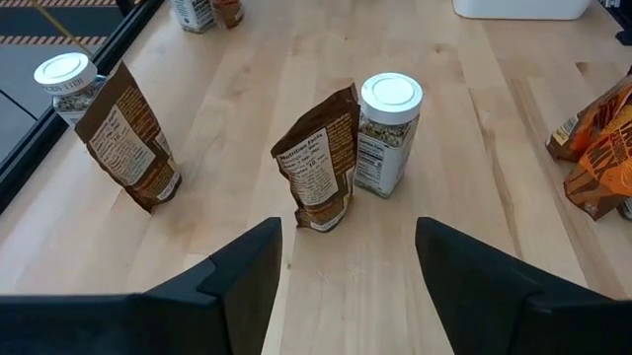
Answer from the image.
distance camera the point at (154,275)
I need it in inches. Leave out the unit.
10.6
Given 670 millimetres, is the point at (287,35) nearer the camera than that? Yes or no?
yes
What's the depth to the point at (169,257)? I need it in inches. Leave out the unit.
11.0
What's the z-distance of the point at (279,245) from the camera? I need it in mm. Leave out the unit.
102
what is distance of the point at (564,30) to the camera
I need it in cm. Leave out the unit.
44.7
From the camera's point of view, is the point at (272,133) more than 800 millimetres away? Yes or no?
no
